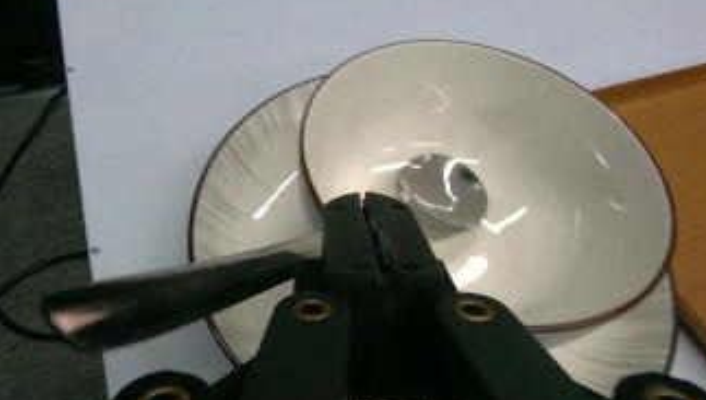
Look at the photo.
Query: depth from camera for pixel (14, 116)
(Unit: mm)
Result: 1099
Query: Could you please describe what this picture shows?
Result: A dark gripper holds the handle of a metal utensil whose rounded end rests in a pale, dark-rimmed bowl, with pale dishware beneath it on a white surface.
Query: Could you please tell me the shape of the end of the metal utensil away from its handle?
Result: Rounded oval
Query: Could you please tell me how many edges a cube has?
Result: A cube has twelve edges.
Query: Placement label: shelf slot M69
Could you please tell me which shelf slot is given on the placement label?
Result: M69
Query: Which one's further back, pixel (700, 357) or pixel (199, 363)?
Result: pixel (700, 357)
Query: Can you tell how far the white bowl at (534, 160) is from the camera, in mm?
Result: 185
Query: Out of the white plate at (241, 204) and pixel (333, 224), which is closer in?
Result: pixel (333, 224)
